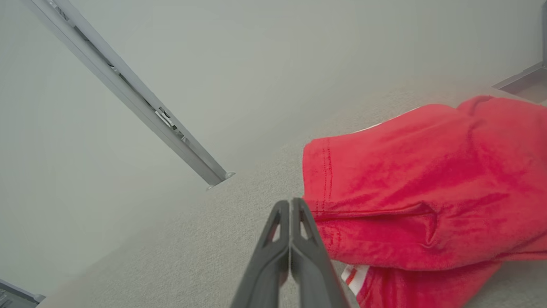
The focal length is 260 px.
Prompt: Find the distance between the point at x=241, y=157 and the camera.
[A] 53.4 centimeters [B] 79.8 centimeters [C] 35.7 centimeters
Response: B

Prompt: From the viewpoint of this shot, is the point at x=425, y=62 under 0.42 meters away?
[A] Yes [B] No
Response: B

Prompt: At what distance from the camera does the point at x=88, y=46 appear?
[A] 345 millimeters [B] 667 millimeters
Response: B

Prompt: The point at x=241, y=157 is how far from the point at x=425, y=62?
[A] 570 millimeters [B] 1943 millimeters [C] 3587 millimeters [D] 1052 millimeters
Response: A

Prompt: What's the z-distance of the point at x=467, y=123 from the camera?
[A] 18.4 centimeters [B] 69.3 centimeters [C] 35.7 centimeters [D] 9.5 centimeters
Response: A

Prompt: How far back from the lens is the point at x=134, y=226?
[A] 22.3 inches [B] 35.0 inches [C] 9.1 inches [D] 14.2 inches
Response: B

